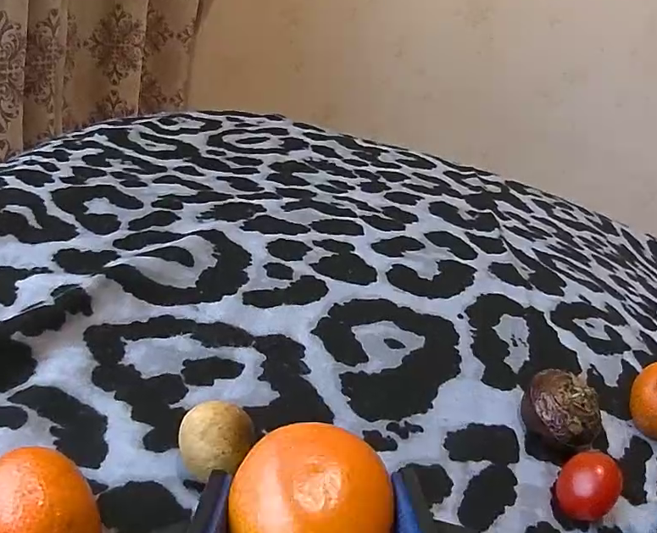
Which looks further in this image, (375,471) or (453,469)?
(453,469)

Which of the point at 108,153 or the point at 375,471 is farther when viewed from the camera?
the point at 108,153

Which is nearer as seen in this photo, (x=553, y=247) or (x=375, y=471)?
(x=375, y=471)

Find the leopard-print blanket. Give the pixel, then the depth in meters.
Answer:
(233, 266), 0.261 meters

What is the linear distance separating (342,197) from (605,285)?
21.0 centimetres

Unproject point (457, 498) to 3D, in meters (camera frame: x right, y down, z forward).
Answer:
(0.048, 0.082, 0.171)

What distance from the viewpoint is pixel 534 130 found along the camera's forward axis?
3.641ft

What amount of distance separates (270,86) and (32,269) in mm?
1064

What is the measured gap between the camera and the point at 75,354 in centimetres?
18.6

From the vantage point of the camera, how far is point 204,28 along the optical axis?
1158 mm

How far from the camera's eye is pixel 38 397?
164 millimetres

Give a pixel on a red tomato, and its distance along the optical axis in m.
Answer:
[589,486], 0.166 m

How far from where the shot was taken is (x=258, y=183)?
369mm

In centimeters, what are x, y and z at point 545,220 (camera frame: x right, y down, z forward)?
(19.7, -4.7, 44.8)

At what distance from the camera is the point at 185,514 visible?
5.64 inches

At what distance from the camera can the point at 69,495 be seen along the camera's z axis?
0.110 m

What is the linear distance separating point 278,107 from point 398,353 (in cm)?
107.0

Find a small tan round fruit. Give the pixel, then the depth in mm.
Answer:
[216, 440], 149 mm

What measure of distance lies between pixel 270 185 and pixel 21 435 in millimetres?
257

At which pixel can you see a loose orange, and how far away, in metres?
(36, 518), 0.100 metres

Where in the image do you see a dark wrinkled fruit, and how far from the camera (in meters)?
(562, 408), 0.202 meters

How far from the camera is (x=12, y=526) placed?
9.7 cm

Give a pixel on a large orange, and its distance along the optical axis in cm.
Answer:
[309, 513], 9.2 cm
